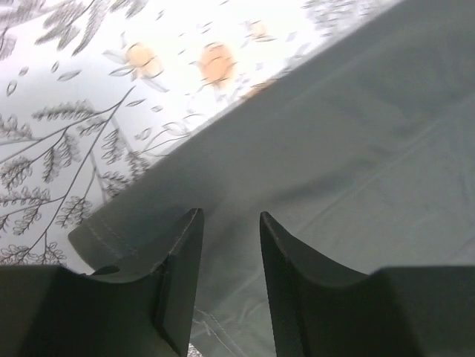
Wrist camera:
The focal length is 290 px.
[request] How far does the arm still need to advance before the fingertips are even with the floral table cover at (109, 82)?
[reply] About 4.2 centimeters.
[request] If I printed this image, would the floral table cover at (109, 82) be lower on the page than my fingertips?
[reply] No.
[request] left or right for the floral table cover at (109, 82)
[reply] Looks like left.
